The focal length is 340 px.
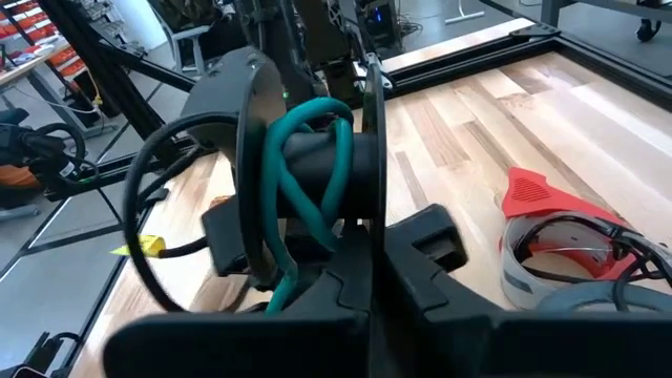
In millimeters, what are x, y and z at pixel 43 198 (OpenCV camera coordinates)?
(-2195, 93, 2540)

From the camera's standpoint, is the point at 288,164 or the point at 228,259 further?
the point at 228,259

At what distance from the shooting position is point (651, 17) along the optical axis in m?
1.311

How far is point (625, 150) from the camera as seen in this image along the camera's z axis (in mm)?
372

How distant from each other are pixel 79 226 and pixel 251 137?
2.574 meters

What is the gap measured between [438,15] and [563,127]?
10.793 ft

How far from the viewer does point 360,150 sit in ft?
0.362

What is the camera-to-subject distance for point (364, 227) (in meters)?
0.105

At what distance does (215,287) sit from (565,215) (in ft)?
1.143

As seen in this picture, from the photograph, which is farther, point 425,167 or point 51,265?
point 51,265

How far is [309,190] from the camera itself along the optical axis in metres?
0.113

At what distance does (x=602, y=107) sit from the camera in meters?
0.435

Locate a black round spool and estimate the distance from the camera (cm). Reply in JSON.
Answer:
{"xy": [303, 180], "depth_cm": 11.3}

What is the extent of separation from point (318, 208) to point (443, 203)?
0.306m

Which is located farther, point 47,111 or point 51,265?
point 47,111

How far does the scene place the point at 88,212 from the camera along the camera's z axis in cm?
221.5

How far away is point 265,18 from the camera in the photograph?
0.925 feet

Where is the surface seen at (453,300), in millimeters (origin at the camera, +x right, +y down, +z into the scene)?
(21, 21, 61)
